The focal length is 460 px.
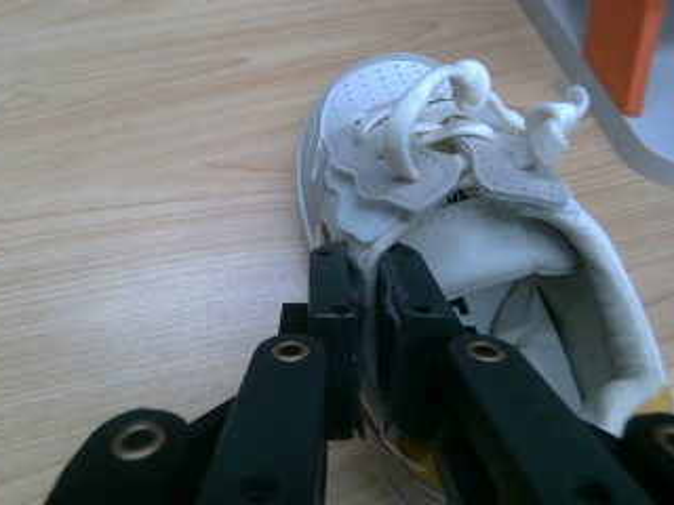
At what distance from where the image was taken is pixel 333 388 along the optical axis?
0.08m

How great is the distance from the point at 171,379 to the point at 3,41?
0.19 metres

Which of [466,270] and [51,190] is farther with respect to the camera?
[51,190]

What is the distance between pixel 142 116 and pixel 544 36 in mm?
198

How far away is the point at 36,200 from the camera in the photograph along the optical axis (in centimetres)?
17.9

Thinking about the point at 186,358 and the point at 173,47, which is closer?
the point at 186,358

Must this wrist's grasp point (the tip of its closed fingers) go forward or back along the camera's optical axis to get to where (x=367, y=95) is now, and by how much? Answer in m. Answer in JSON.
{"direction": "forward", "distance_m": 0.031}

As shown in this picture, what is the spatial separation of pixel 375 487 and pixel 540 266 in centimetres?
8.8

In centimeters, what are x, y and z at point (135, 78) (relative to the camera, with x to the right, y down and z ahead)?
(-9.4, -8.1, 20.9)

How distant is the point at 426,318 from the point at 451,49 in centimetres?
19.0

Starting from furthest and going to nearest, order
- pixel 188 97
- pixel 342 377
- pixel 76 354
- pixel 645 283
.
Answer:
pixel 188 97, pixel 645 283, pixel 76 354, pixel 342 377

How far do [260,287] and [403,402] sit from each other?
0.325ft

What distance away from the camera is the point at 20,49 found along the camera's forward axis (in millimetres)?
214

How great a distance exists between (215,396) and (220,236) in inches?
2.37

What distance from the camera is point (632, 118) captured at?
0.20 m

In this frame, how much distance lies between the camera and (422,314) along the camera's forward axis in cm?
7.6

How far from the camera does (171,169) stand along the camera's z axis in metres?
0.19

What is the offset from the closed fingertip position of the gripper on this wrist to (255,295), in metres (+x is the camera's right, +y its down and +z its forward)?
(-0.034, 0.008, 0.053)

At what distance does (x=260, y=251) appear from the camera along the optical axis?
17.4cm

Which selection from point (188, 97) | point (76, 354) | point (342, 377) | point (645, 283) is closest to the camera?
point (342, 377)

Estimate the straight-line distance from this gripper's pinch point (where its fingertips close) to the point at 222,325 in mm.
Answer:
68

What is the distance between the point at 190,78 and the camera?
21.0 cm

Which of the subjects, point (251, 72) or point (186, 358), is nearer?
point (186, 358)

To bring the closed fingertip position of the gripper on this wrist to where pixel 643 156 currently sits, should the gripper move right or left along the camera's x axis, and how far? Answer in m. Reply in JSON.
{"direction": "right", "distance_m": 0.121}

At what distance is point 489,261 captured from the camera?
9.6cm

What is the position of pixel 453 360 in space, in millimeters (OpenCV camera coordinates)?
(18, 16, 70)

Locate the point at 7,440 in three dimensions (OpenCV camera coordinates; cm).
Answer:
(-10.6, 6.1, 14.1)
